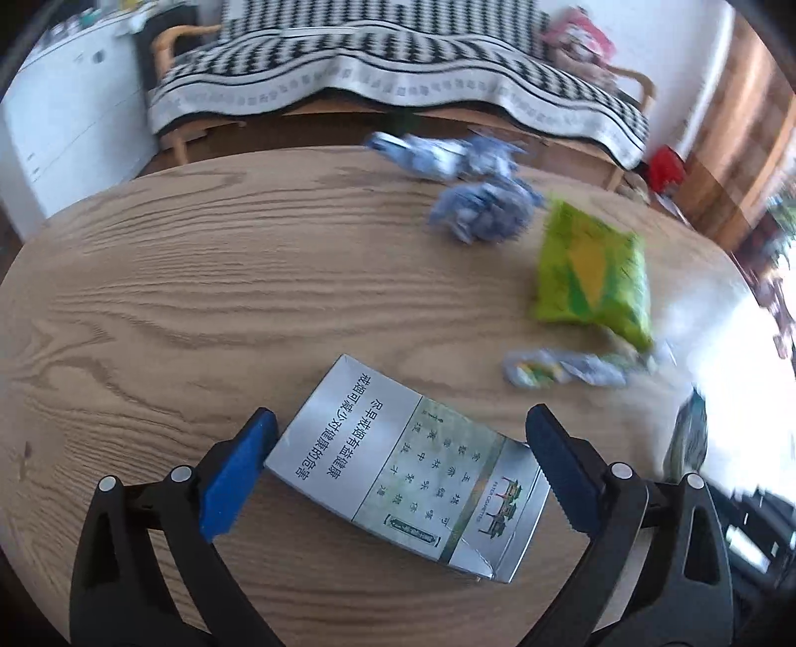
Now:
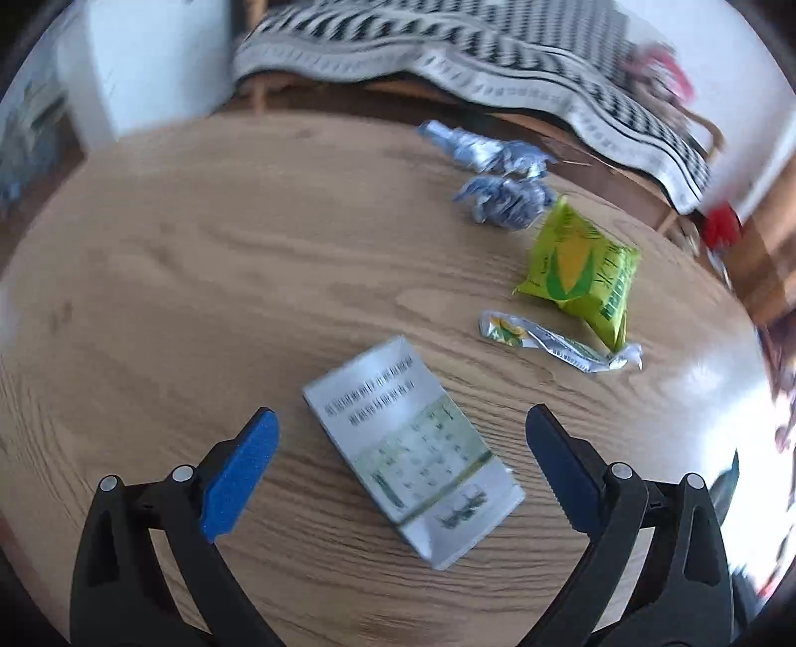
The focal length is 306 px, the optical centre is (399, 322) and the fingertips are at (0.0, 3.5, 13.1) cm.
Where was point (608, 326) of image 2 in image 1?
[636, 328]
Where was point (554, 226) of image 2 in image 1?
[557, 231]
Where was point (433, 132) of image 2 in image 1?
[382, 147]
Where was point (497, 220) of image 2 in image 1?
[482, 233]
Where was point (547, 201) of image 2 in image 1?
[534, 200]
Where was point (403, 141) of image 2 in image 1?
[344, 164]
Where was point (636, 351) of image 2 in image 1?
[668, 348]
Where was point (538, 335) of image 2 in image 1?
[571, 366]
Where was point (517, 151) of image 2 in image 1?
[481, 148]
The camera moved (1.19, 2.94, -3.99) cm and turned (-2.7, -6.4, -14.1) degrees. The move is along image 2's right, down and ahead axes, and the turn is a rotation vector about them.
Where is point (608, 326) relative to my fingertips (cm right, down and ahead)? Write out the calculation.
Match in image 1: (636, 328)
Lens distortion: too large to triangulate
Estimated depth ≈ 15.5 cm
Right of the camera ≈ 12.7 cm
Down from the camera ≈ 0.2 cm
Offset = (right, down, depth) − fingertips = (12.7, 0.2, 15.5) − (0.0, 3.5, 13.1) = (12.7, -3.3, 2.4) cm
Between the fingers? no
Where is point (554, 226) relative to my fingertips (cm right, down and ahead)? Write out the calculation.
Match in image 1: (557, 231)
Lens distortion: large, but it has little effect on this depth
Without the rotation = (557, 231) rotated by (2.7, 6.4, 14.1) degrees = (627, 257)
Parallax in x = 627 − 554 = 73 px
Pixels from centre = 627 − 399 = 228 px
Depth = (focal length × move right − pixels from centre × move ahead) ÷ parallax = (306 × 1.19 − 228 × (-3.99)) ÷ 73 = (364.14 − (-909.72)) ÷ 73 = 1273.86 ÷ 73 = 17.5 cm
Right of the camera ≈ 10.2 cm
Down from the camera ≈ -6.2 cm
Offset = (right, down, depth) − fingertips = (10.2, -6.2, 17.5) − (0.0, 3.5, 13.1) = (10.2, -9.7, 4.4) cm
Between the fingers? no
